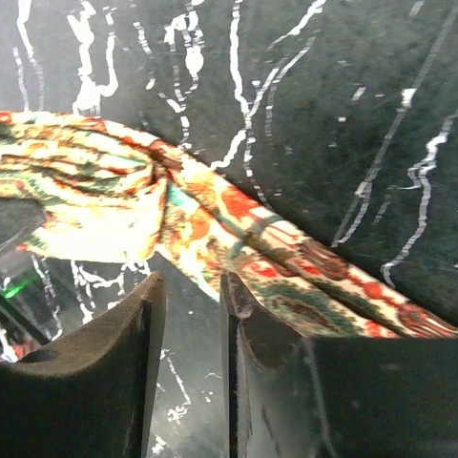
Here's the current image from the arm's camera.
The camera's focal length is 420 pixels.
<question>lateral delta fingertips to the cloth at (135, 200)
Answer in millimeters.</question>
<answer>left: 21 millimeters</answer>
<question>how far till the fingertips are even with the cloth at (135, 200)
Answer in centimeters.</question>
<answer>2.9 centimeters</answer>
